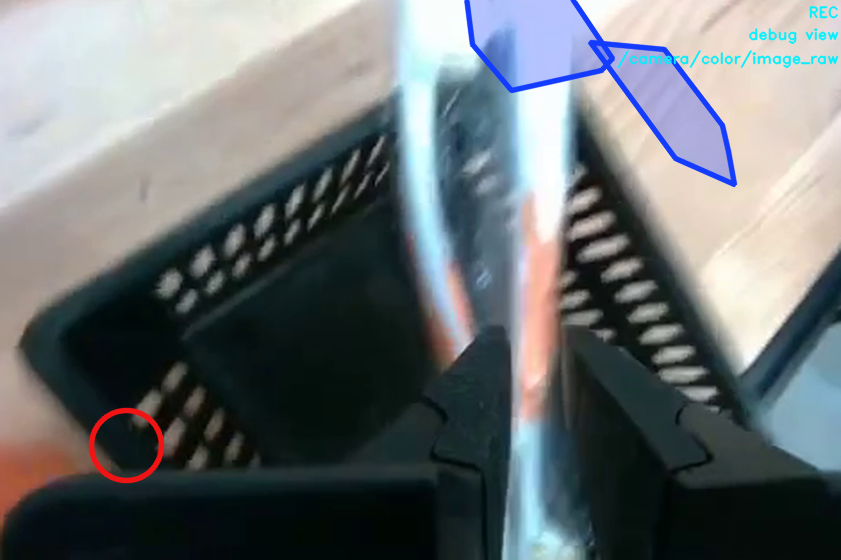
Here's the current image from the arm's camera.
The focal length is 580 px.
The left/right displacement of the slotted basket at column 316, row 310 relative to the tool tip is 54 millimetres to the left.
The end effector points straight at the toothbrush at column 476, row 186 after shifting 11 millimetres to the left and 26 millimetres up.
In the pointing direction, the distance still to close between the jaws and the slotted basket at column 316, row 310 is 42 millimetres.
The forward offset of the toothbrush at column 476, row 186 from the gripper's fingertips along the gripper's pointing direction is 18 millimetres.
